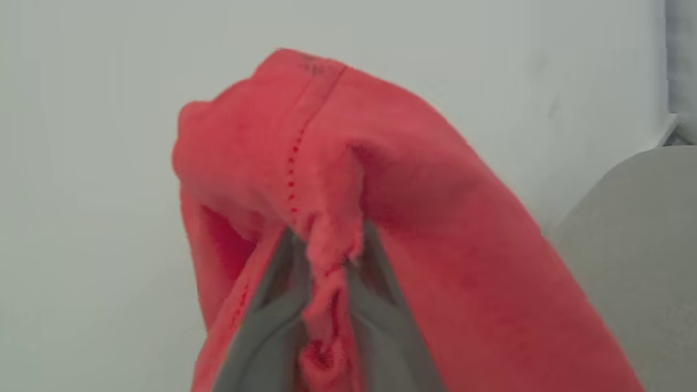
Prompt: Tell me how far into the scene the bare wall near x=22, y=105 sits, measured from the camera. (Unit: cm)
Response: around 31.2 cm

Prompt: What's farther from the viewpoint: pixel x=683, y=16 or pixel x=51, y=376?
Response: pixel x=683, y=16

Prompt: camera to pixel x=95, y=373 distance pls
(Unit: cm)
Response: around 36.8 cm

Prompt: What distance is there between the bare wall near x=22, y=105 and pixel x=683, y=16, in cm?
Response: around 105.5 cm

Prompt: Estimate how far from the lens pixel x=562, y=176 is. (Unit: cm)
Response: around 72.2 cm

Prompt: Who's closer to the camera, pixel x=254, y=27 or pixel x=588, y=122?
Response: pixel x=254, y=27

Prompt: depth from camera for pixel x=9, y=88
(Unit: cm)
Response: around 30.6 cm

